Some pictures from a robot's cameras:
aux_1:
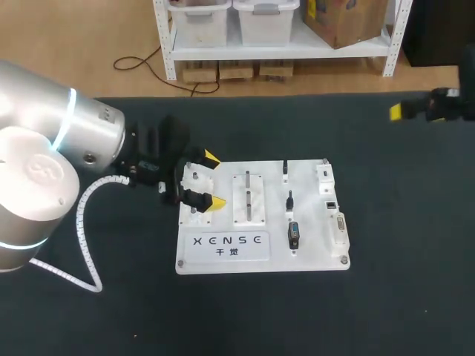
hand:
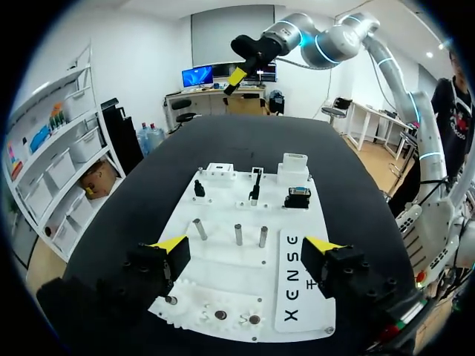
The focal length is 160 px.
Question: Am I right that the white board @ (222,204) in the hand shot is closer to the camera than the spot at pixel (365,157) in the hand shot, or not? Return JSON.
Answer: {"value": true}

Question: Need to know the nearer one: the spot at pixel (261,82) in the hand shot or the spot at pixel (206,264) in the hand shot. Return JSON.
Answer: {"value": "spot at pixel (206,264) in the hand shot"}

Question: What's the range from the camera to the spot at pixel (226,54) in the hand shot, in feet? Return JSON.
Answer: {"value_ft": 7.5}

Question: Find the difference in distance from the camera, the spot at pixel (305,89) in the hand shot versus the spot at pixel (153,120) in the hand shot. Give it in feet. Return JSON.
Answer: {"value_ft": 1.0}

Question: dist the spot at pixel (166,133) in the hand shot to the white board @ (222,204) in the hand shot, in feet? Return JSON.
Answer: {"value_ft": 8.6}

